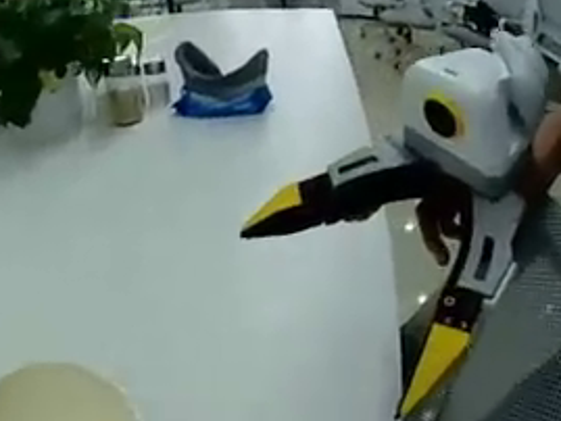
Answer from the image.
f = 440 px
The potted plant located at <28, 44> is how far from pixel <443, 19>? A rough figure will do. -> approx. 157 inches
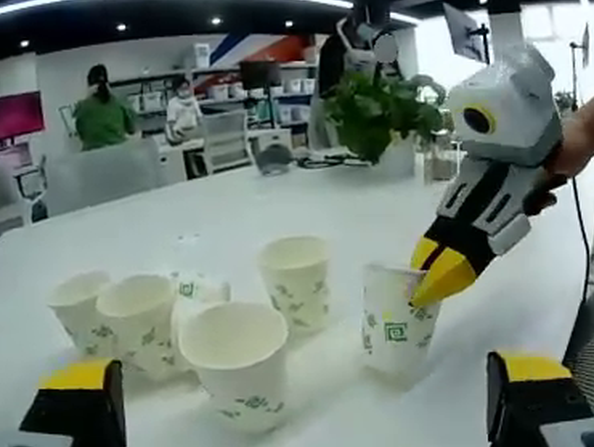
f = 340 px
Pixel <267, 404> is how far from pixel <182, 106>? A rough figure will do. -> approx. 169 inches
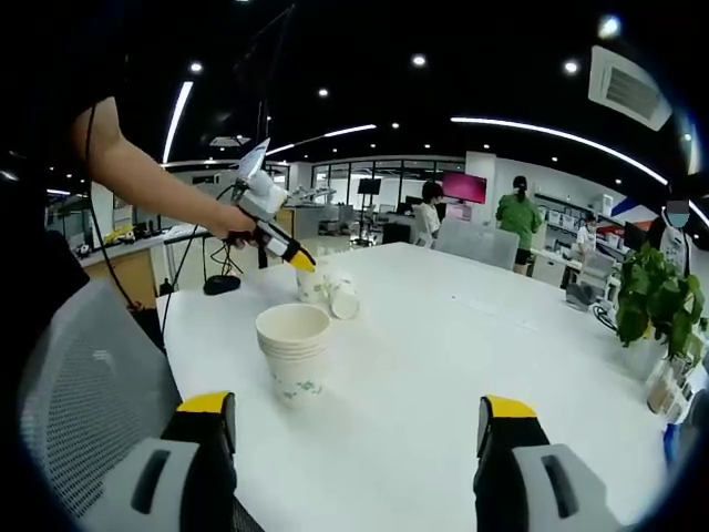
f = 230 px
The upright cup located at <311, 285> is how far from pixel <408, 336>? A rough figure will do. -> approx. 9 inches
